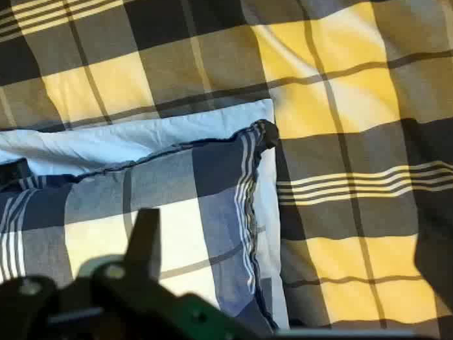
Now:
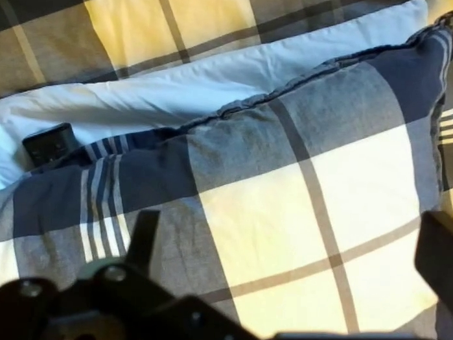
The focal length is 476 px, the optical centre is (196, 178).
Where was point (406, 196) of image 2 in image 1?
[197, 245]
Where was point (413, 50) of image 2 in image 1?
[229, 144]
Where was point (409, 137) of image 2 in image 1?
[200, 206]
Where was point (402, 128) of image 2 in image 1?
[194, 200]
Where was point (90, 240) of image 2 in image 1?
[0, 245]
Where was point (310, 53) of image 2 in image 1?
[185, 131]
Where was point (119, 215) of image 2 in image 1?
[19, 231]
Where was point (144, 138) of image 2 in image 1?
[57, 179]
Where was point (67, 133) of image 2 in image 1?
[22, 165]
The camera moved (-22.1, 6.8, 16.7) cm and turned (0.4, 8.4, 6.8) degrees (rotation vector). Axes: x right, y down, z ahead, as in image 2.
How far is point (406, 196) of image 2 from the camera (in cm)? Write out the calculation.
In image 1: (197, 245)
Lens distortion: small
Without the rotation = (197, 245) rotated by (-0.4, -8.4, -6.8) degrees = (135, 253)
Parallax in x = 135 − 406 = -271 px
Pixels from centre = 135 − 196 = -61 px
Depth = (focal length × move right − pixels from centre × move ahead) ÷ parallax = (476 × (-22.1) − (-61) × 16.7) ÷ (-271) = (-10519.6 − (-1018.7)) ÷ (-271) = -9500.9 ÷ (-271) = 35.1 cm
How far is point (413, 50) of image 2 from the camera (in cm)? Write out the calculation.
In image 1: (229, 144)
Lens distortion: small
Without the rotation = (229, 144) rotated by (-0.4, -8.4, -6.8) degrees = (155, 148)
Parallax in x = 155 − 413 = -258 px
Pixels from centre = 155 − 196 = -41 px
Depth = (focal length × move right − pixels from centre × move ahead) ÷ parallax = (476 × (-22.1) − (-41) × 16.7) ÷ (-258) = (-10519.6 − (-684.7)) ÷ (-258) = -9834.9 ÷ (-258) = 38.1 cm
